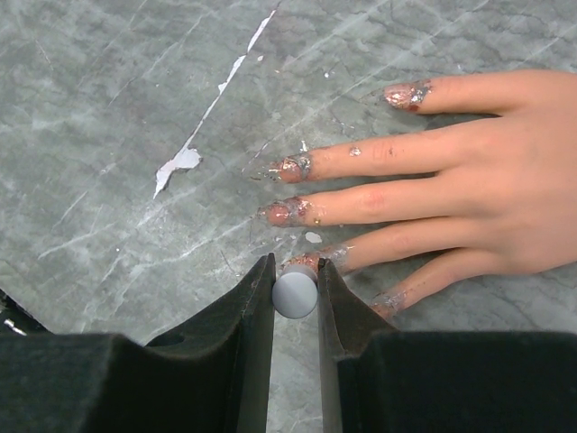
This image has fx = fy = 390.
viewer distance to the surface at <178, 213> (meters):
0.21
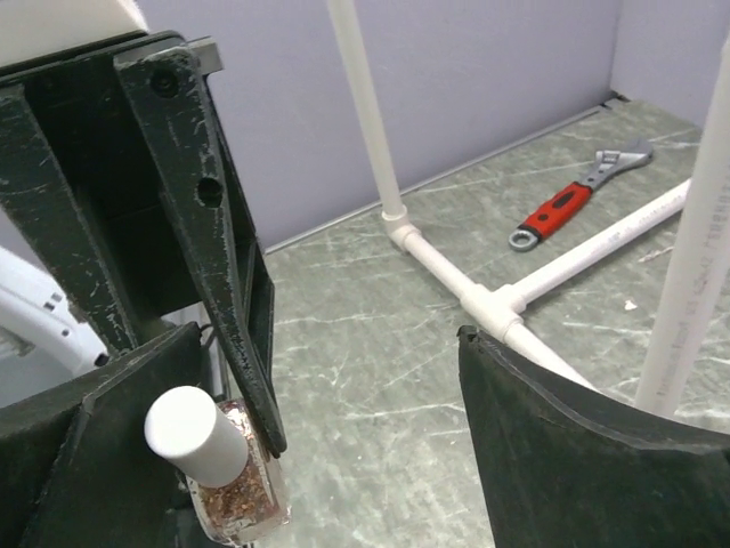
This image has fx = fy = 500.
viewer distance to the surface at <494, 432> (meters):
0.11
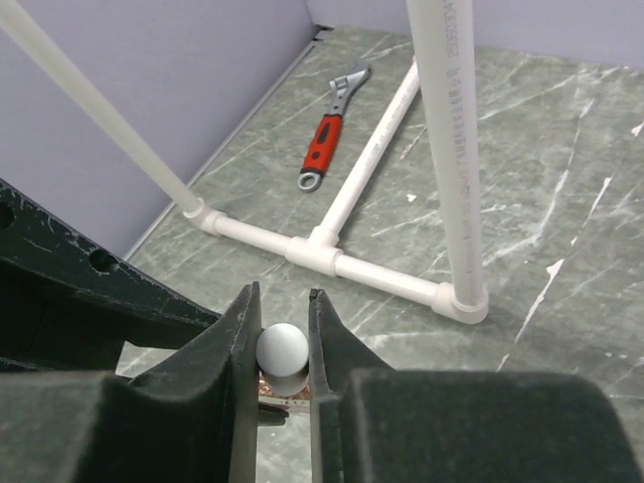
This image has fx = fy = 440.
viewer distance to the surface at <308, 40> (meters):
0.84
